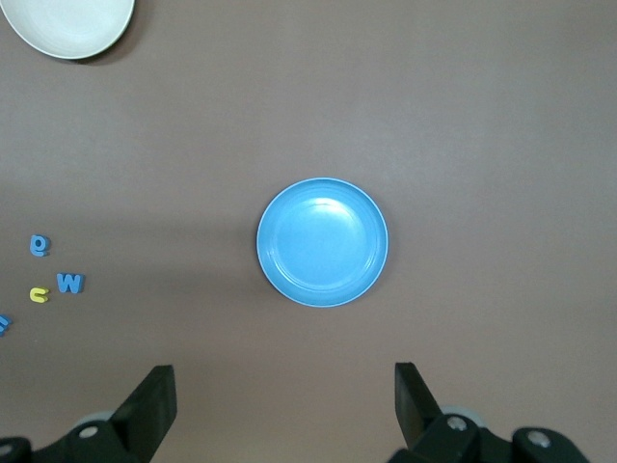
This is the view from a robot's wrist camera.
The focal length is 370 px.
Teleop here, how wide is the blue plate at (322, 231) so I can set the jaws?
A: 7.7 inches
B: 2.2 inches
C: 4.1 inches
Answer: A: 7.7 inches
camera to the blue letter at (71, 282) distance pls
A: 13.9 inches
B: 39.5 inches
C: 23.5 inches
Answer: C: 23.5 inches
